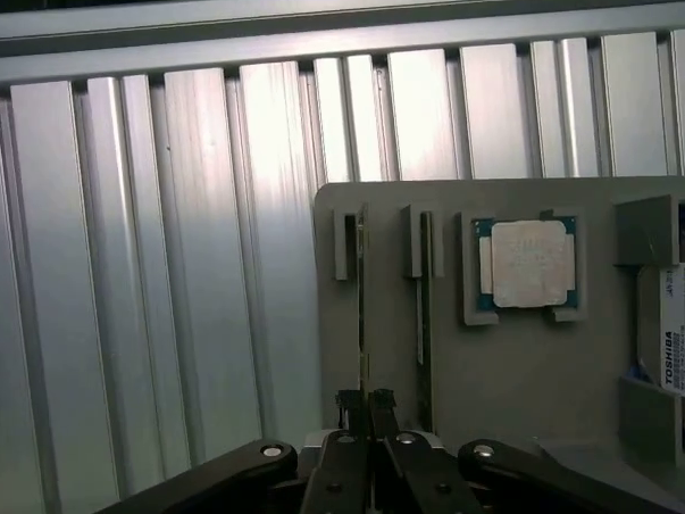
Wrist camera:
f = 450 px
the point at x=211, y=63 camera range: 240 millimetres
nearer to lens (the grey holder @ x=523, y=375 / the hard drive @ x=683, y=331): The hard drive
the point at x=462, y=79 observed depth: 245 millimetres
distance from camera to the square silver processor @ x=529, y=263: 224 millimetres
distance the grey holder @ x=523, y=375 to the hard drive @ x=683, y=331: 75 millimetres
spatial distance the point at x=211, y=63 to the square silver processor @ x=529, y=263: 196 millimetres
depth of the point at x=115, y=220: 234 millimetres
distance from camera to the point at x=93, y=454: 231 millimetres
